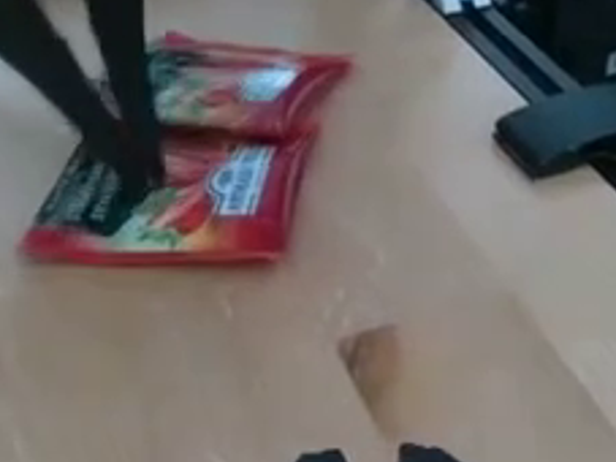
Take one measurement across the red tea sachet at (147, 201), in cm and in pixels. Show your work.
Real size ≈ 7.3 cm
Edges: (43, 204), (293, 198)
Size in the image = √((293 - 43)² + (204 - 198)²) = 250 px
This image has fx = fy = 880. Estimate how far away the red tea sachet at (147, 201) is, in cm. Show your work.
Distance = focal length · real size / size in the image = 880 · 7.3 / 250 = 25.7 cm
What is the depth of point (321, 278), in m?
0.227
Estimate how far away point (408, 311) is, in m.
0.216
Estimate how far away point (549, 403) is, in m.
0.191
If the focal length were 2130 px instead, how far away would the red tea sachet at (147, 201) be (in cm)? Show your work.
Distance = focal length · real size / size in the image = 2130 · 7.3 / 250 = 62.2 cm
